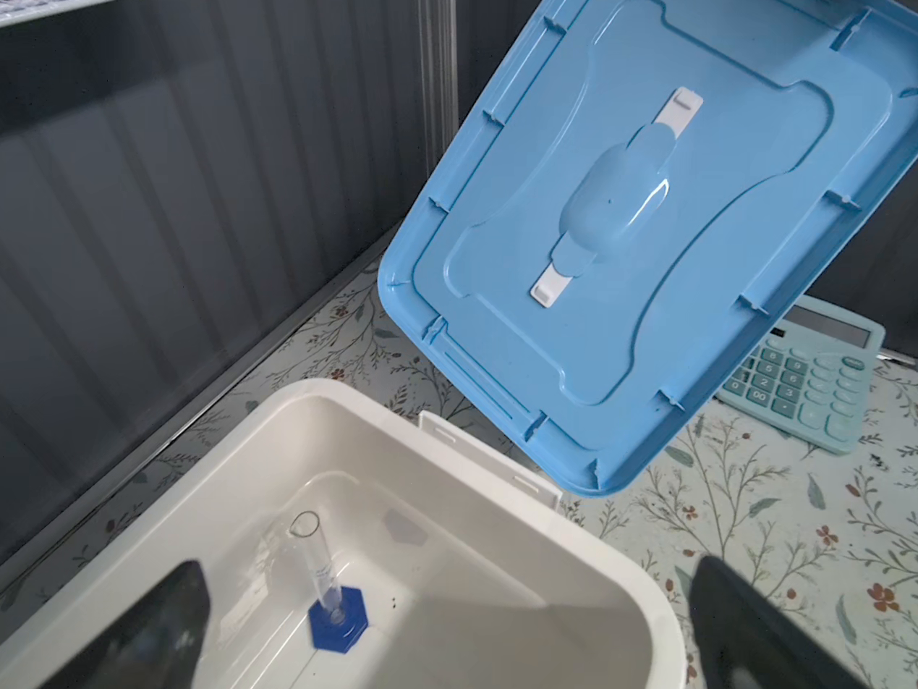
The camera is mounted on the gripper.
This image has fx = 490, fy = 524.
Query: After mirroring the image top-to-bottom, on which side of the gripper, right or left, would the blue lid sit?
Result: right
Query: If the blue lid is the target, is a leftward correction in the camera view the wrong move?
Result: yes
